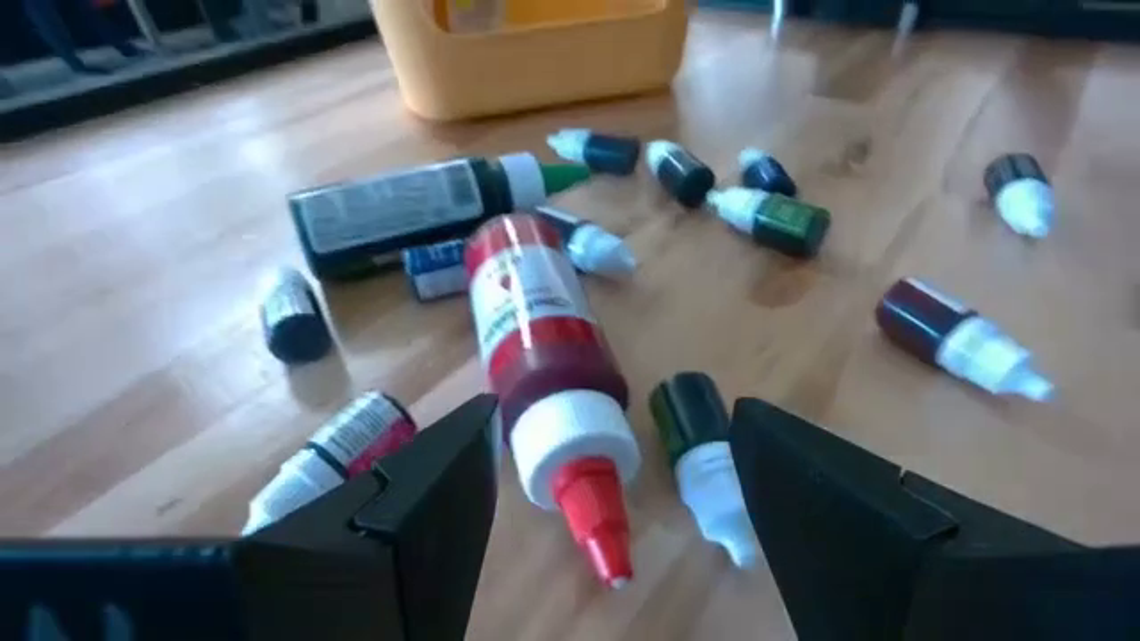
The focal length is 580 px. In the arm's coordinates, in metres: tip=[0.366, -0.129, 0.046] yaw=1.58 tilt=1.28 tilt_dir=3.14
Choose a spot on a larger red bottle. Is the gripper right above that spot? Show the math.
Larger red bottle: pixel (560, 389)
Going straight down, the gripper lands at: (618, 499)
Error right in the image ≈ -0.013 m
Error up in the image ≈ 0.026 m
Image right, in the arm's axes = (cos(yaw), sin(yaw)) = (cos(1.58), sin(1.58)) = (-0.009, 1.000)
Image up, in the arm's axes = (-sin(yaw), cos(yaw)) = (-1.000, -0.009)
Move = error right · image right + error up · image up = -0.013 · (-0.009, 1.000) + 0.026 · (-1.000, -0.009) = (-0.026, -0.013) m
Target = tip + move = (0.366, -0.129) + (-0.026, -0.013) = (0.340, -0.142) m
Length of the move = √((-0.026)² + (-0.013)²) = 0.029 m
Lined up (within 0.02 m)? 0.029 ≥ 0.02, so no
